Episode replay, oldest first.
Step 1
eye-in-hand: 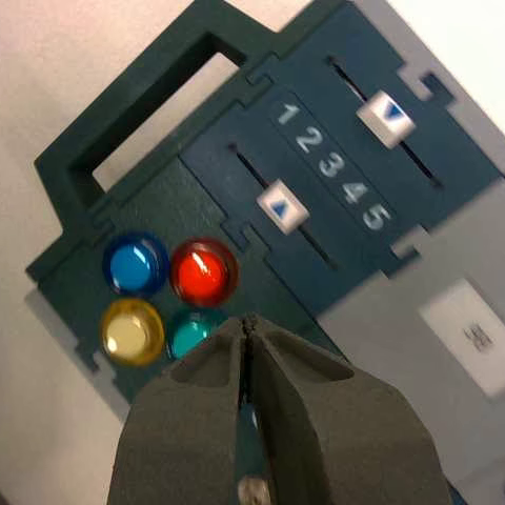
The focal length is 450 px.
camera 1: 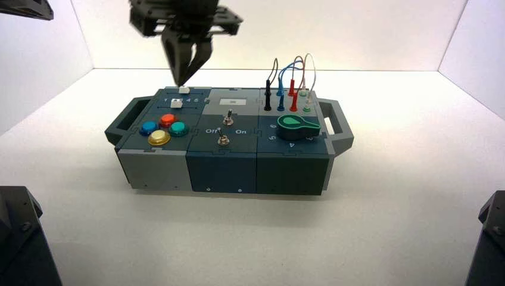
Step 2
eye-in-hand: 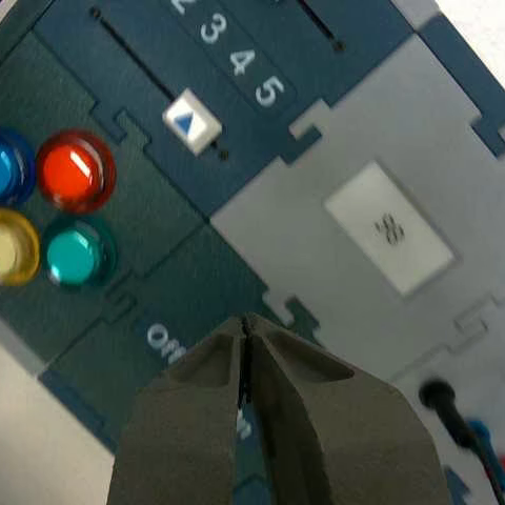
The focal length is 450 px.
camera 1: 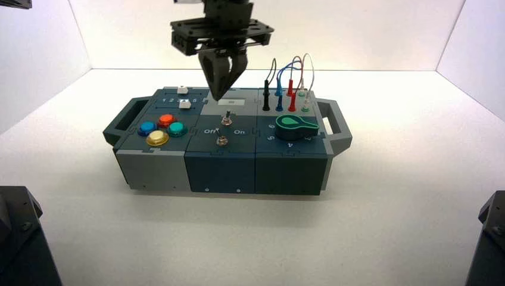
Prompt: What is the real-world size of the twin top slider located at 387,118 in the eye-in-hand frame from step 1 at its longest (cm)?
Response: About 2 centimeters, I think.

